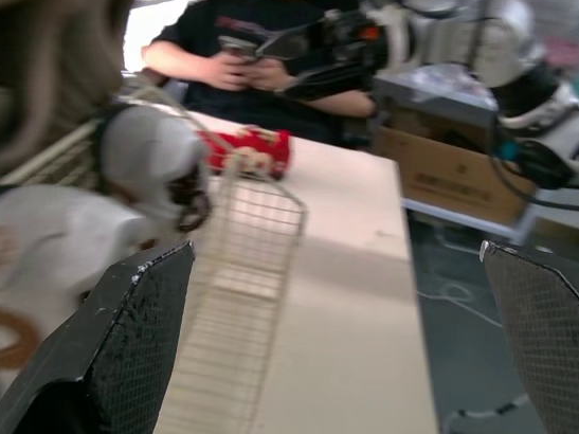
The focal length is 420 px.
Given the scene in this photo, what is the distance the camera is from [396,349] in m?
0.39

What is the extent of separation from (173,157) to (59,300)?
0.11 metres

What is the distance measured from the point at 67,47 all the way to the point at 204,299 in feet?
0.79

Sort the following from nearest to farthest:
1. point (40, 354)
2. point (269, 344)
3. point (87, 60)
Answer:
point (40, 354), point (87, 60), point (269, 344)

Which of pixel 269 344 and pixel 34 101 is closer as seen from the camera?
pixel 34 101

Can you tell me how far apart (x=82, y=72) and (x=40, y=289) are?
128 millimetres

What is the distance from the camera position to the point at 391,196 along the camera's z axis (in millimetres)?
646

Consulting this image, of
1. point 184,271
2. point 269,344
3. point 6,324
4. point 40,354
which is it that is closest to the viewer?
point 40,354

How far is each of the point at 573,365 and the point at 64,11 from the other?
0.21m

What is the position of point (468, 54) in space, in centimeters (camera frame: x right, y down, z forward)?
(16.8, -15.2, 38.6)

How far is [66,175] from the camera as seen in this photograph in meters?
0.23

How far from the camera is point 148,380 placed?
0.07 m

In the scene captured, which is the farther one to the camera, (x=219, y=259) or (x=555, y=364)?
(x=219, y=259)

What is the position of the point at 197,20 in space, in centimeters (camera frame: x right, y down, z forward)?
(-24.5, -52.5, 112.2)

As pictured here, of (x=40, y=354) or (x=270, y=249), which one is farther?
(x=270, y=249)

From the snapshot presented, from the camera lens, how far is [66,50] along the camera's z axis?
0.22 m

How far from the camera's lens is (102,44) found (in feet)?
0.74

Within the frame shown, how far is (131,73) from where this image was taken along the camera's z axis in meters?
0.27

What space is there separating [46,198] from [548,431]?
178 millimetres

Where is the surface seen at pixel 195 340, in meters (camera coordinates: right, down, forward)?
(-0.079, 0.104, 0.352)

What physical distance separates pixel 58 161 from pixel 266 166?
37.9 cm

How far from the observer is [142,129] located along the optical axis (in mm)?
240

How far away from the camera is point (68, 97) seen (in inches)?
9.03
